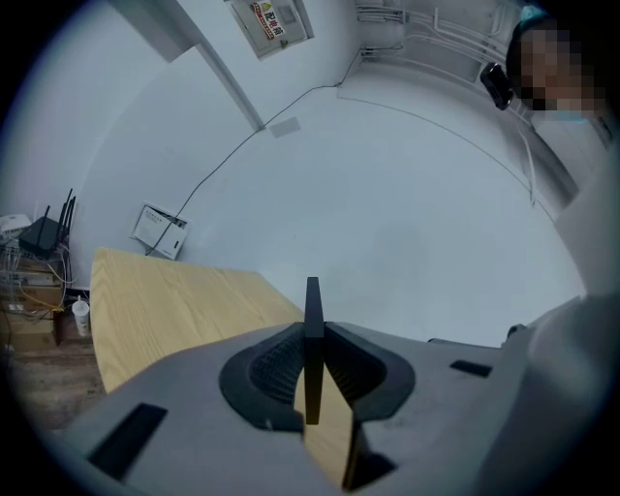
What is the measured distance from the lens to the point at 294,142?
0.802m

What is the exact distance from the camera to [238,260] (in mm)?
709

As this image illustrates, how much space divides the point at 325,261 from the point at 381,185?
0.439 m

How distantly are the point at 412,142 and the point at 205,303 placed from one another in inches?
43.92

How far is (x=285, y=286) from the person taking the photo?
2.047 ft

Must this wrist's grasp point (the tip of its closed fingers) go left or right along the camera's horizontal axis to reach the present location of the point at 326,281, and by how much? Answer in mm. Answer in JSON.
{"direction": "right", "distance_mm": 54}

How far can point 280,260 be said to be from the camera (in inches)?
25.80

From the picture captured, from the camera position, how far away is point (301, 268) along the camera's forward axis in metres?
0.624

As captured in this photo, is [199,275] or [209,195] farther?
[209,195]

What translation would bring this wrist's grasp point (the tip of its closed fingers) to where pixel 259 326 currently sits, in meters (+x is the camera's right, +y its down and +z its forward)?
(-0.136, 0.141, 0.210)

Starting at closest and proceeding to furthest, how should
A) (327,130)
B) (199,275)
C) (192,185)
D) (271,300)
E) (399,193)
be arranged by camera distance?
(199,275), (271,300), (399,193), (192,185), (327,130)

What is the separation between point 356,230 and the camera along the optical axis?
602 millimetres

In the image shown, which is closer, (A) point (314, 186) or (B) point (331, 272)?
(B) point (331, 272)

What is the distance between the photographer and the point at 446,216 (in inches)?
20.01

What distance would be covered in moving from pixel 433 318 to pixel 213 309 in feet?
2.400

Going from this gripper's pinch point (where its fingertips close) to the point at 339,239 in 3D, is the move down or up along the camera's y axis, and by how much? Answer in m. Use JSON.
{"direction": "up", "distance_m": 0.087}

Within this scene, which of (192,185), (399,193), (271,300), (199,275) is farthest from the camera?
(192,185)

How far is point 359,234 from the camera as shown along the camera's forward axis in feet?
1.953

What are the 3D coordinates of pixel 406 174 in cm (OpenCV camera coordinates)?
(45.8, -35.4, 59.3)

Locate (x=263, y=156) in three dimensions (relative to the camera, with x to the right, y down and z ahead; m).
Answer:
(-0.310, -0.593, 0.834)

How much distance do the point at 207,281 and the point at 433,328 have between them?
0.804 meters

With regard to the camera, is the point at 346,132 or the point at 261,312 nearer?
the point at 261,312

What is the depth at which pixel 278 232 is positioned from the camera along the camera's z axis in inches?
27.07

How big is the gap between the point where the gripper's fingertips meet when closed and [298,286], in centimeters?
51.7

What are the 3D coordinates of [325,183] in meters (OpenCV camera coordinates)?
(0.070, -0.317, 0.685)

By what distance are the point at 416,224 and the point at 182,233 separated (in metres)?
1.153

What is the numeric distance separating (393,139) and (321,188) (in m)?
0.528
